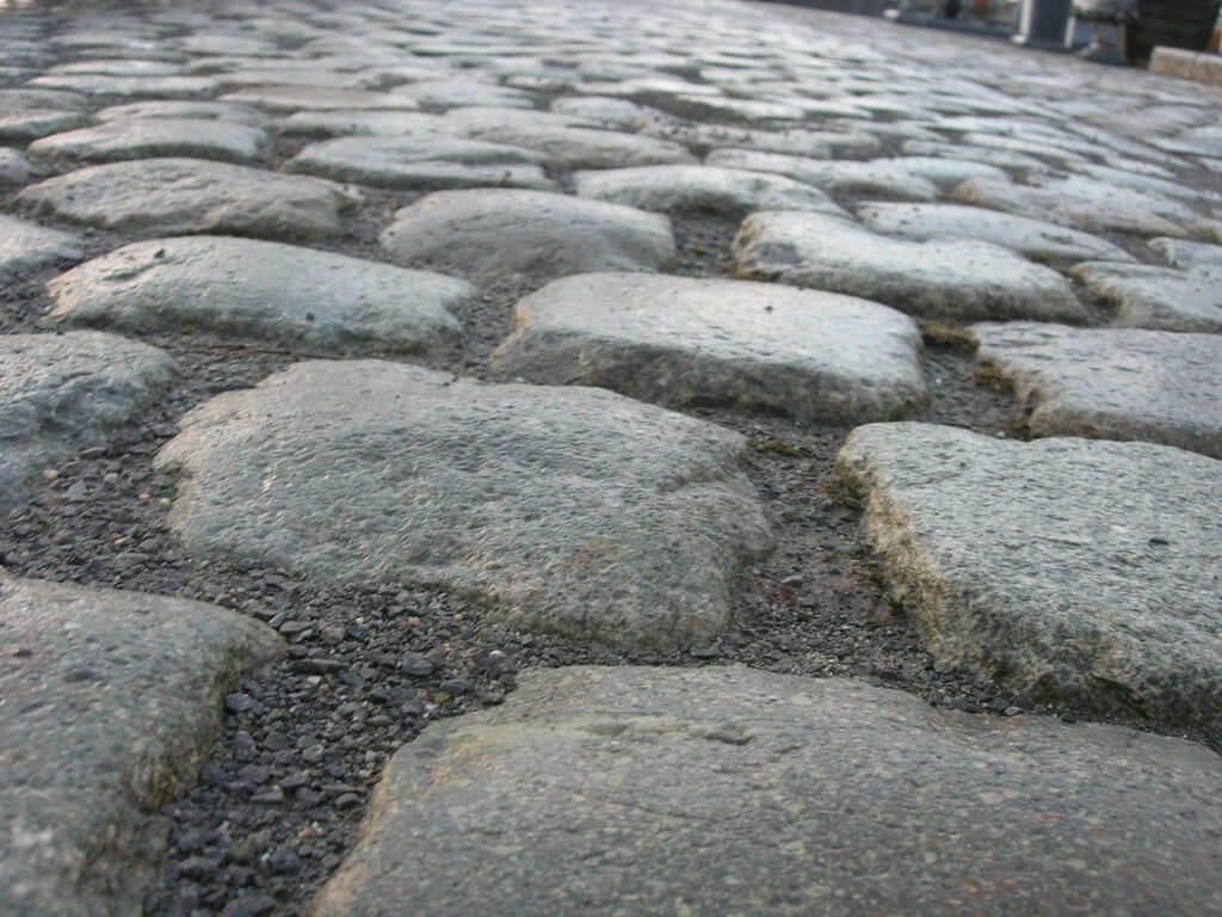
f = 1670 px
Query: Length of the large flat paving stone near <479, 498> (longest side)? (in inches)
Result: 7.9
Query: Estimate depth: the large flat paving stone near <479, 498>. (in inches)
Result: 21.5
